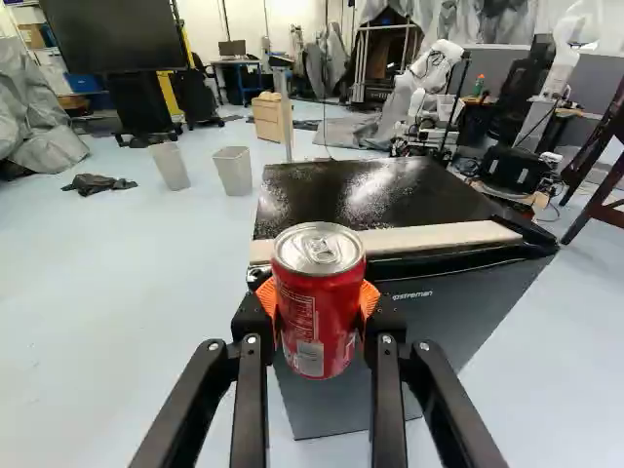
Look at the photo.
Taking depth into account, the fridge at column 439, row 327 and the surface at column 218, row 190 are 2.38m apart.
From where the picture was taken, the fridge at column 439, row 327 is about 0.43m away.
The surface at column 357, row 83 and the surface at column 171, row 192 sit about 4.72m from each other.
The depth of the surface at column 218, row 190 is 2.33m.
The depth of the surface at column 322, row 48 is 6.44m.
